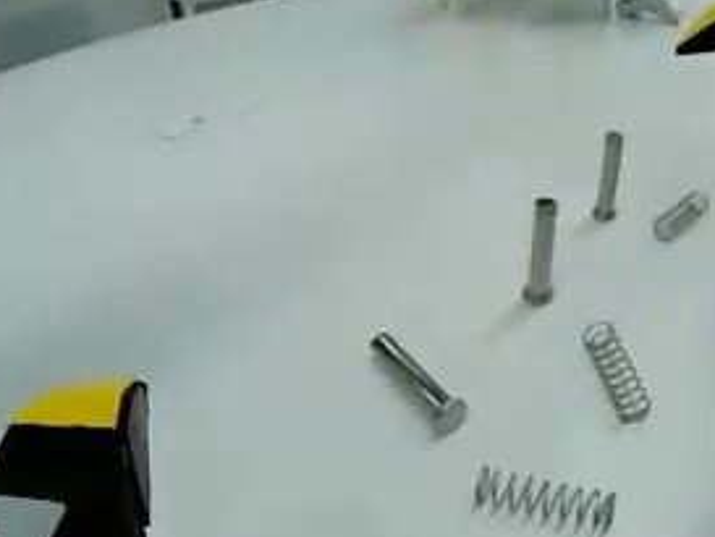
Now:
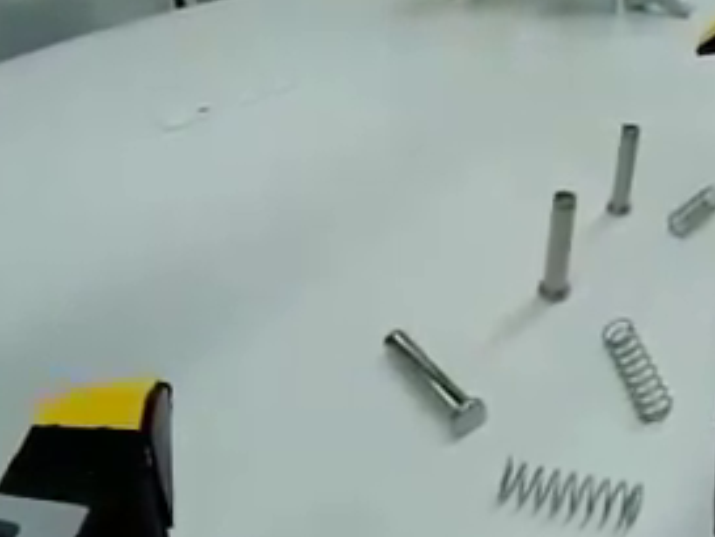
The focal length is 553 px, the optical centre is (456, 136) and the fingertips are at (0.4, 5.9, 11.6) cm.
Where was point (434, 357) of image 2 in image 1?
[418, 358]
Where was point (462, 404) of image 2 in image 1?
[444, 404]
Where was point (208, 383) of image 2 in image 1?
[191, 387]
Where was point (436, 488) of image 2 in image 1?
[418, 491]
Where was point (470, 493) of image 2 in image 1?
[449, 498]
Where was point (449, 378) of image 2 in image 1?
[432, 379]
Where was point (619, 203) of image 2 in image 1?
[604, 208]
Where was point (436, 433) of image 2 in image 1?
[419, 434]
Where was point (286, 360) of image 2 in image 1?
[272, 364]
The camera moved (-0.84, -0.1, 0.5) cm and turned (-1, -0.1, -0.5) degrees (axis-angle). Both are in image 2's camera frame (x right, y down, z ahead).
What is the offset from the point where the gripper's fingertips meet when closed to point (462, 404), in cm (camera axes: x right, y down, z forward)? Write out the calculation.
Same point in image 1: (444, 404)
Lens distortion: too large to triangulate
Depth: about 19.9 cm
Right of the camera: about 0.2 cm
Down from the camera: about 10.5 cm
Offset = (right, down, depth) - fingertips = (0.2, 10.5, 19.9) - (0.4, 5.9, 11.6) = (-0.2, 4.6, 8.3) cm
Would the fingertips close on that exact spot? no
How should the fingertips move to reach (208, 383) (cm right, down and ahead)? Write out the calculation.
Same point in image 1: (191, 387)
Lens distortion: too large to triangulate
Depth: about 21.2 cm
Right of the camera: about -11.1 cm
Down from the camera: about 11.1 cm
Offset = (right, down, depth) - fingertips = (-11.1, 11.1, 21.2) - (0.4, 5.9, 11.6) = (-11.5, 5.2, 9.6) cm
Would the fingertips close on that exact spot? no
